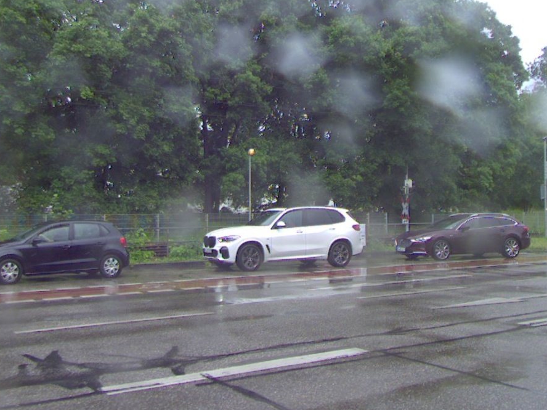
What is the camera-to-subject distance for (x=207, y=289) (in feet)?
55.4

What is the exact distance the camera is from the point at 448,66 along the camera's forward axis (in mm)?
37621

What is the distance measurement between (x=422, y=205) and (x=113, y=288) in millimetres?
30961

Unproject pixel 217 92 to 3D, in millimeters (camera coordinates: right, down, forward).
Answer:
(-3289, -6195, 34420)

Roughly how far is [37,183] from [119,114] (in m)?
5.21

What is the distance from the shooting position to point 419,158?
128ft

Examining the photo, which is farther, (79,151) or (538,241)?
(79,151)

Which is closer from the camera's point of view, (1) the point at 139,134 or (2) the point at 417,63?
(1) the point at 139,134

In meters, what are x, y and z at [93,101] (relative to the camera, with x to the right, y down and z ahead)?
(-10.42, -5.78, 34.09)

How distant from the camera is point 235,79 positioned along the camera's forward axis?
34087 millimetres

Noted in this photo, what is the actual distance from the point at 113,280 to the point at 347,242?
717 cm

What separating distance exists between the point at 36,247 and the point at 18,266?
0.57m

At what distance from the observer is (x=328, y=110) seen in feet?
121

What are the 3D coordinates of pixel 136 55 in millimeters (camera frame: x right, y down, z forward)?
(-6770, -7074, 29065)

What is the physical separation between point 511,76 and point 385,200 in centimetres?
1488

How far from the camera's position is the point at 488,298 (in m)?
9.93

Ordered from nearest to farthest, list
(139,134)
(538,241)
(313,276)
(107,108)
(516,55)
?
(313,276) < (538,241) < (107,108) < (139,134) < (516,55)

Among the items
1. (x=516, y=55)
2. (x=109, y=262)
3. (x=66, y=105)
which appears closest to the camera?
(x=109, y=262)

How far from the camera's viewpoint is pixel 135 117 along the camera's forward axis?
102ft

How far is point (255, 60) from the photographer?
35.3m

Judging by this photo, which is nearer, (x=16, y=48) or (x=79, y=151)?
(x=16, y=48)

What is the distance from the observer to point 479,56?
45.9 m

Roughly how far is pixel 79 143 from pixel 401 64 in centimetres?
1938
